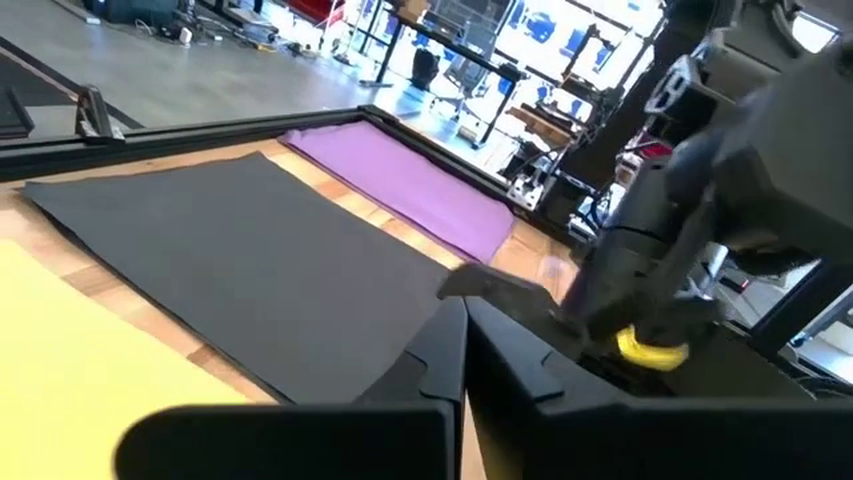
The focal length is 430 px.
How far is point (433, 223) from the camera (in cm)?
52.2
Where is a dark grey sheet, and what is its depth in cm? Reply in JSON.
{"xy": [303, 291], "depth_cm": 32.3}
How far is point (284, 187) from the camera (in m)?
0.439
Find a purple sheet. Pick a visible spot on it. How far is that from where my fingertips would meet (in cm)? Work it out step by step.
Where the fingertips would meet: pixel (469, 320), depth ~ 11.0 cm
Purple sheet: pixel (457, 215), depth ~ 57.5 cm
Forward = object depth - fingertip depth = 57.5 - 11.0 = 46.5 cm
Right of the fingertips ~ 2.7 cm
Down from the fingertips ~ -5.8 cm
Distance = sqrt(forward**2 + right**2 + down**2) = sqrt(46.5**2 + 2.7**2 + (-5.8)**2) = 46.9 cm
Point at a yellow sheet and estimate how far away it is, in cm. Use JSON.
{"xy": [93, 375], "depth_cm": 21.0}
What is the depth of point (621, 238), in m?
0.204
